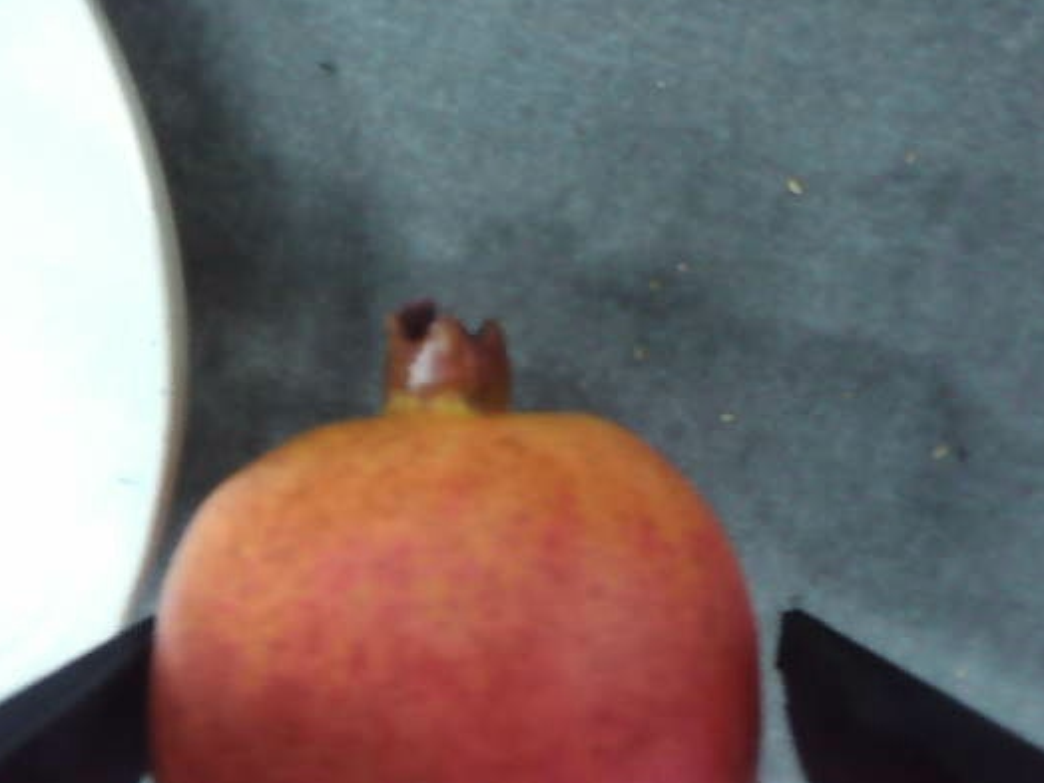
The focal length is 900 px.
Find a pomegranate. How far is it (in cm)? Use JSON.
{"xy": [455, 650], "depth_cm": 8.2}
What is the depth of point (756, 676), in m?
0.100
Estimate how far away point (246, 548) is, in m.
0.091
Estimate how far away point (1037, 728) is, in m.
0.141
